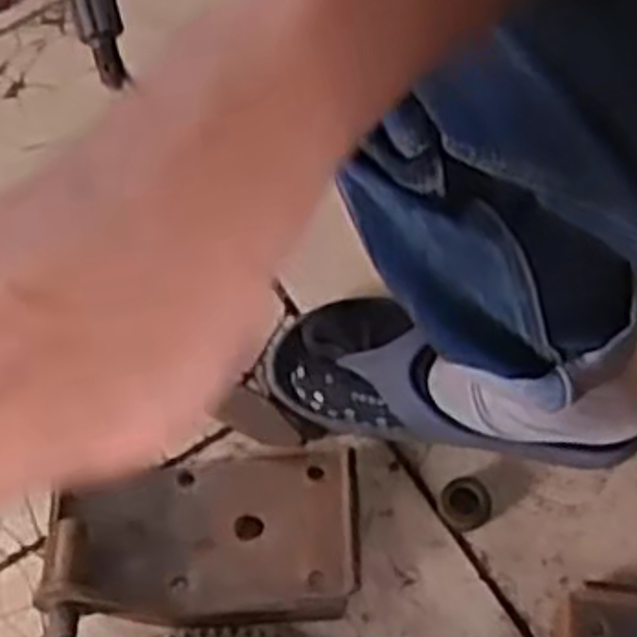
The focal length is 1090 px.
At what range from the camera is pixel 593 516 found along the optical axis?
0.72m

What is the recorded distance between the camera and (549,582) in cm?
69.8

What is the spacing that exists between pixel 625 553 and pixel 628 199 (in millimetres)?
367

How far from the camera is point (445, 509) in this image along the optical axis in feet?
2.35

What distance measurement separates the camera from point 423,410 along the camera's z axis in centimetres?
70.8

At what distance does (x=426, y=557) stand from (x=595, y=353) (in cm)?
20.8

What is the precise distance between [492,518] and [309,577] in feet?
0.43

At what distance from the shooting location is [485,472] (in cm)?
74.9

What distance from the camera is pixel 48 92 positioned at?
90.2 cm

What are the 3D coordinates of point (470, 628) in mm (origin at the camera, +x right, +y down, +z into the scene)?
(98, 200, 690)

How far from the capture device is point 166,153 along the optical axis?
0.728ft

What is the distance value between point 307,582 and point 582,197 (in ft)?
1.20

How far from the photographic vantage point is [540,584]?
699 mm

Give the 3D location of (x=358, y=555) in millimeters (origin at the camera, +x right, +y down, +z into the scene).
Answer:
(27, 155, 705)

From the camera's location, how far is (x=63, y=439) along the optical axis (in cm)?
18.9

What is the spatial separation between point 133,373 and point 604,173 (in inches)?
9.86

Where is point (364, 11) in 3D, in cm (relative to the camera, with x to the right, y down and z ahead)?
(1.0, -6.8, 25.4)
